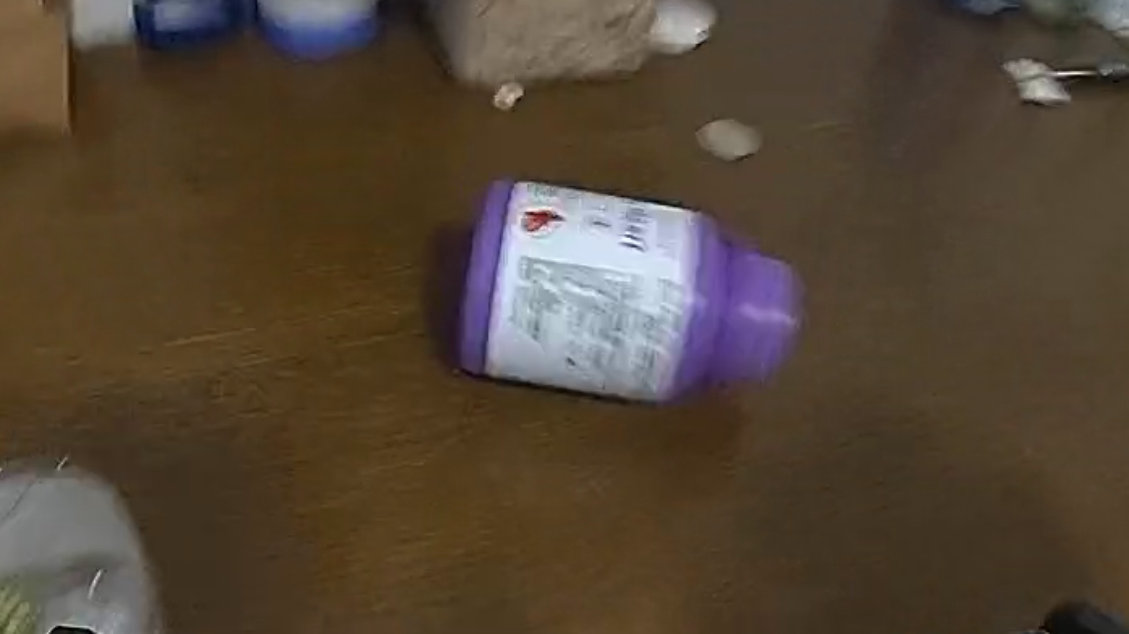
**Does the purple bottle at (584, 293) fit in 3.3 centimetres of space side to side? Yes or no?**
No

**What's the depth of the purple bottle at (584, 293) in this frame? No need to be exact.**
Roughly 29 centimetres

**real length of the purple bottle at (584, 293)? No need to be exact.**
Roughly 10 centimetres

